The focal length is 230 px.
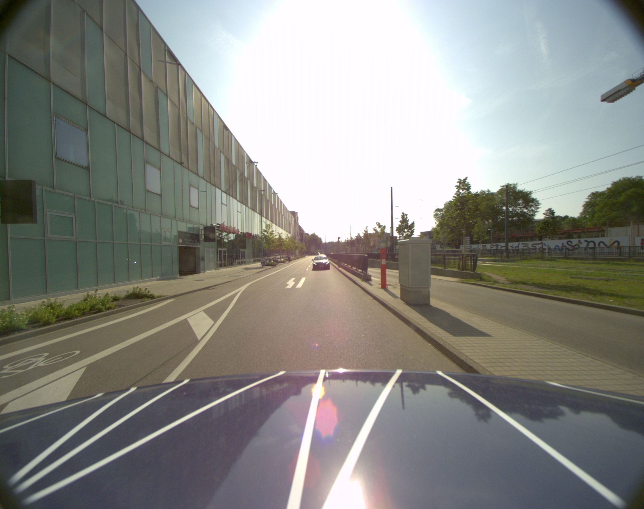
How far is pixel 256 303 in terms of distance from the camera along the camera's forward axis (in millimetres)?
8318

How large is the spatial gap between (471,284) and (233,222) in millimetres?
27231

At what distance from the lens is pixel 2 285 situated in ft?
26.3

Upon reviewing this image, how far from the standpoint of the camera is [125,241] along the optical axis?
13100 mm

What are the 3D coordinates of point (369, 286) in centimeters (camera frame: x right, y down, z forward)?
(198, 126, 974)

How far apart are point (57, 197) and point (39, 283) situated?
3671 millimetres

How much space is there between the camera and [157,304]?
8.78 meters

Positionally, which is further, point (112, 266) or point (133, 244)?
point (133, 244)

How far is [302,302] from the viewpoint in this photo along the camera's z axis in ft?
27.0

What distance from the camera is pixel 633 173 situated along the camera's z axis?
251 feet

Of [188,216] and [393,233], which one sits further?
[393,233]

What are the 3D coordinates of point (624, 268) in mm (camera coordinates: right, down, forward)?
(18869, 699, 14144)

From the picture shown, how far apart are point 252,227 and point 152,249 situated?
2281 cm

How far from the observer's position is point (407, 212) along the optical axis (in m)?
24.3

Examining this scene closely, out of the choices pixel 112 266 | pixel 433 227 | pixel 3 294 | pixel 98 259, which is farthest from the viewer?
pixel 433 227

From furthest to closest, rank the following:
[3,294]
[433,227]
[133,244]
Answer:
[433,227] → [133,244] → [3,294]

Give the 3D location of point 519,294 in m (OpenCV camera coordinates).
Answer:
(6.74, 1.29, 7.76)

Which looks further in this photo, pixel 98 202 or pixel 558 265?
pixel 558 265

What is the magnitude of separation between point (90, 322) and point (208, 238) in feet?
53.3

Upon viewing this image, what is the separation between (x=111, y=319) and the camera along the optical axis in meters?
6.80

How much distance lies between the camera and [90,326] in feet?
20.3

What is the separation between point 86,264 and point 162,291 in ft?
11.4

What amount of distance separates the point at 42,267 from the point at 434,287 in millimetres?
16222
